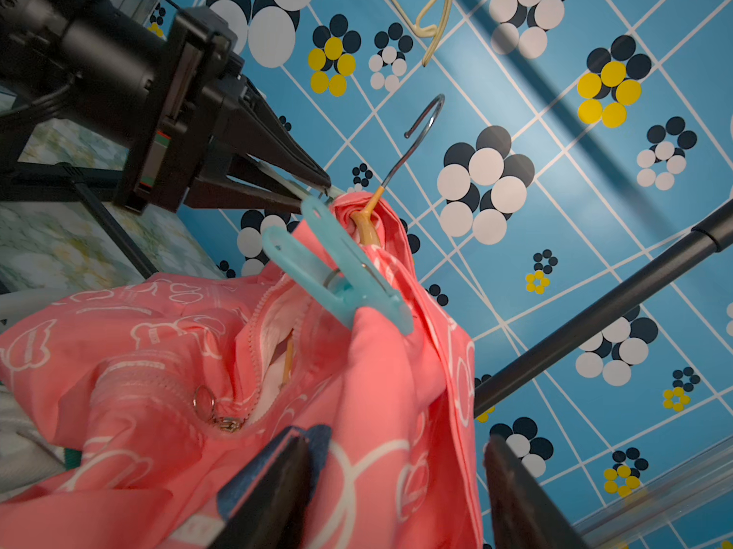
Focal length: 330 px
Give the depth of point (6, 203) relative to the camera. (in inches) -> 17.1
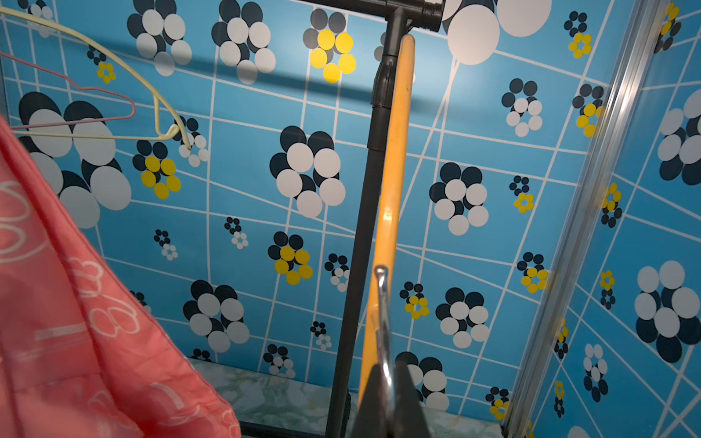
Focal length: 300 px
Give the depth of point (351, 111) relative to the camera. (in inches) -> 22.8
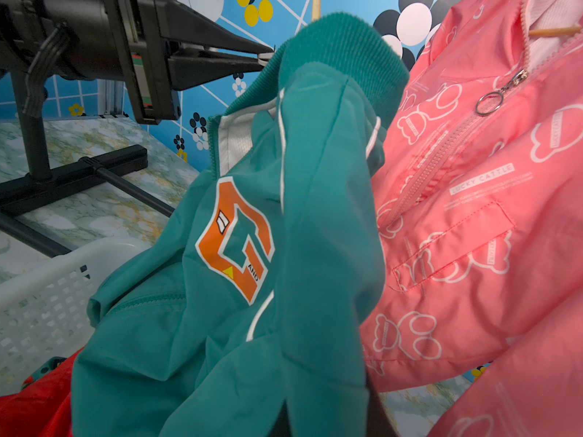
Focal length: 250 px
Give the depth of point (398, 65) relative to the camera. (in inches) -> 4.1
